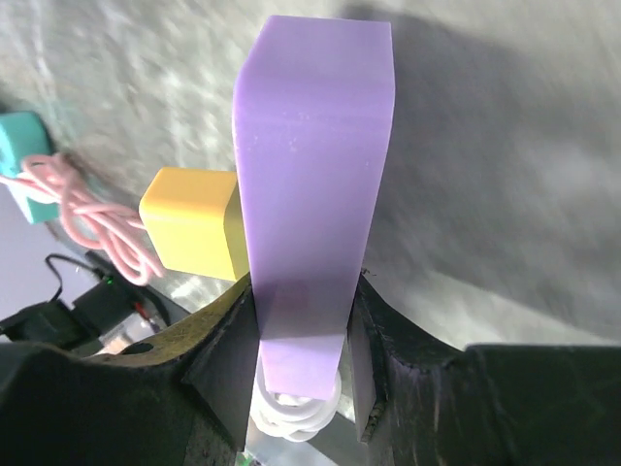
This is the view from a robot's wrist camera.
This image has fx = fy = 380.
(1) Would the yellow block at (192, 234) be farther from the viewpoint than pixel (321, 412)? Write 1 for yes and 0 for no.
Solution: 0
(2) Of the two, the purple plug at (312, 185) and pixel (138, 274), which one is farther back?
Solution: pixel (138, 274)
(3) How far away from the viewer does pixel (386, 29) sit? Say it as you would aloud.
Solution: nine centimetres
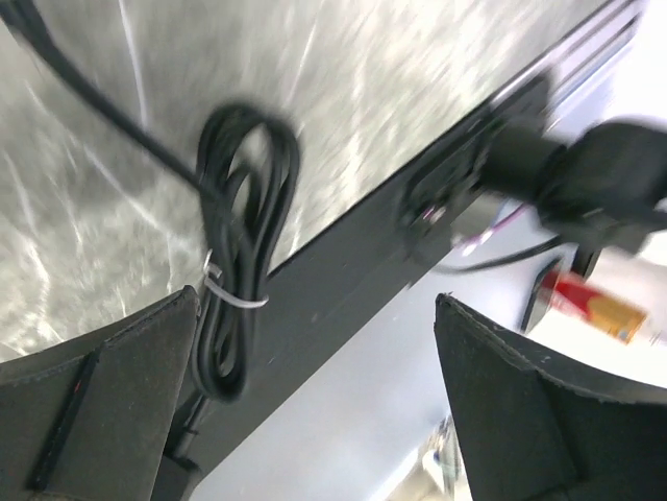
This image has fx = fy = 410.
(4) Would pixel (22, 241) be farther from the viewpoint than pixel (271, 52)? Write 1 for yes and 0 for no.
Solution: 0
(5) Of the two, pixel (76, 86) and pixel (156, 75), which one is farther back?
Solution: pixel (156, 75)
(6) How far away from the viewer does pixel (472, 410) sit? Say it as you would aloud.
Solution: eleven centimetres
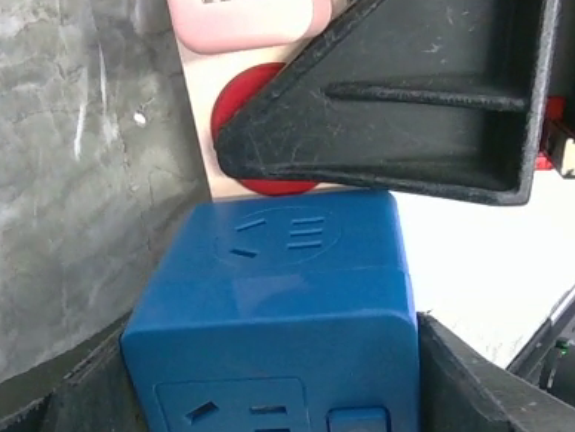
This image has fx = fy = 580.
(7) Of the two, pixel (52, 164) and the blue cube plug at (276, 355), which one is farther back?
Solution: pixel (52, 164)
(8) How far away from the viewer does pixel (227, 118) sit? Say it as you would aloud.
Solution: sixteen centimetres
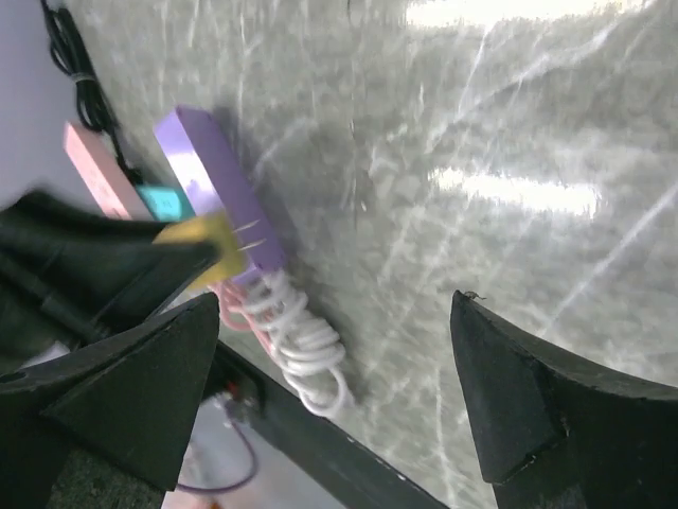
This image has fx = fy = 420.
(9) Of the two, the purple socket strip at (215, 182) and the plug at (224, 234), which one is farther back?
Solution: the purple socket strip
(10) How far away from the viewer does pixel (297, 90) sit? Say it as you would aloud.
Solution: thirty centimetres
